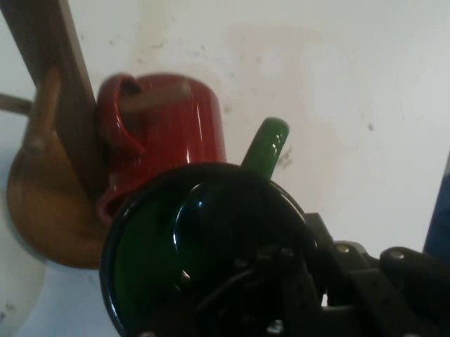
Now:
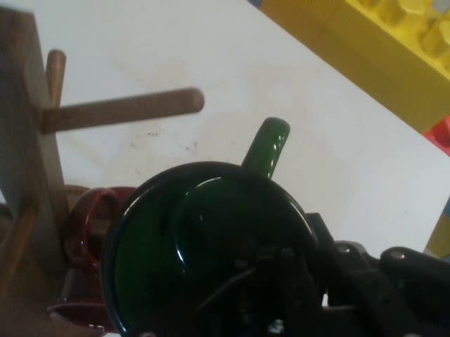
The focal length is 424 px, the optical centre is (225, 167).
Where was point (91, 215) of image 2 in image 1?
[117, 97]
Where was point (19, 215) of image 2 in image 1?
[41, 80]
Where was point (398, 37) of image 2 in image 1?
out of view
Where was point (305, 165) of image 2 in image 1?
[323, 47]
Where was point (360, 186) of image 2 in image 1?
[385, 56]
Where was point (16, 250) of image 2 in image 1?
[48, 105]
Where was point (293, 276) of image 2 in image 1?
on the gripper
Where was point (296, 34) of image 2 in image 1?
out of view
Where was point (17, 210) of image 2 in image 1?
[38, 77]
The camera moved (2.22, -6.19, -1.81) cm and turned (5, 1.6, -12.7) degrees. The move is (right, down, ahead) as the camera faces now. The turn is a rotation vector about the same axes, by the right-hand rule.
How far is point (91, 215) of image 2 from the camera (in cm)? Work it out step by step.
Same point in image 1: (117, 97)
Lens distortion: small
With the camera's turn undone = (117, 97) rotated by (-5, -1.6, 12.7) degrees = (120, 111)
Parallax in y = 111 - 215 = -104 px
Pixels from centre = 111 - 167 = -56 px
Depth = (focal length * move down - pixels from centre * move ahead) / parallax = (424 * (-6.19) - (-56) * (-1.81)) / (-104) = (-2624.56 - 101.36) / (-104) = -2725.92 / (-104) = 26.2 cm
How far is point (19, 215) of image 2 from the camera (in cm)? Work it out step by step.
Same point in image 1: (41, 80)
Lens distortion: small
With the camera's turn undone = (41, 80) rotated by (-5, -1.6, 12.7) degrees = (50, 78)
Parallax in y = 78 - 215 = -137 px
Pixels from centre = 78 - 167 = -89 px
Depth = (focal length * move down - pixels from centre * move ahead) / parallax = (424 * (-6.19) - (-89) * (-1.81)) / (-137) = (-2624.56 - 161.09) / (-137) = -2785.65 / (-137) = 20.3 cm
